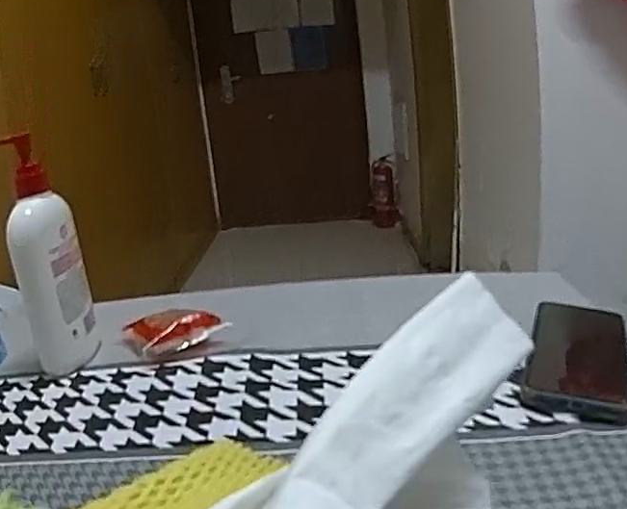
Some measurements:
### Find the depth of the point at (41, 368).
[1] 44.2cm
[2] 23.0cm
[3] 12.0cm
[1]

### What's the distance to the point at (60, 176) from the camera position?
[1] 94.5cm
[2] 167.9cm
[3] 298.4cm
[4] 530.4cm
[2]

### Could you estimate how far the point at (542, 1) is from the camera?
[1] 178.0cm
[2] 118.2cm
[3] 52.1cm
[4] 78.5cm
[2]

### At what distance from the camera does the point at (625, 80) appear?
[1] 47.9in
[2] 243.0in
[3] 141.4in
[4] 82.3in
[1]

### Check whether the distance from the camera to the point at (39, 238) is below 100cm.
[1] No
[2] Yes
[2]

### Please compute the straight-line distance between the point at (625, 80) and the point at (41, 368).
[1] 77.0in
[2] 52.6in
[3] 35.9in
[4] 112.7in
[2]

